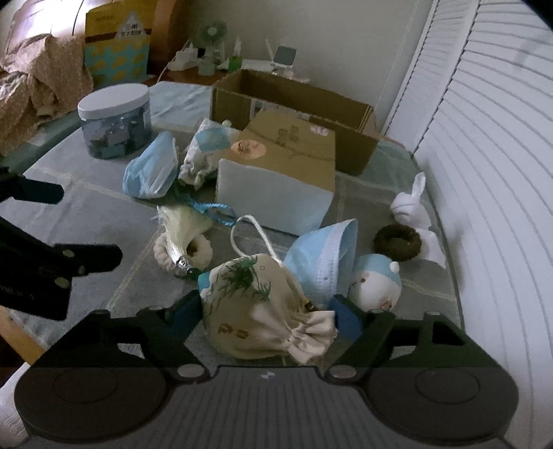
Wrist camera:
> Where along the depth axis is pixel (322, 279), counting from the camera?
15.9 centimeters, roughly.
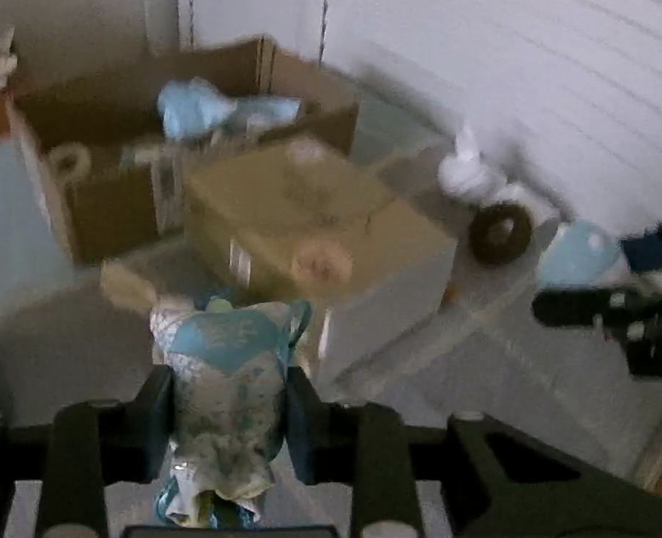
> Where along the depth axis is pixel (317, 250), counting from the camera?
26.5 centimeters, roughly.
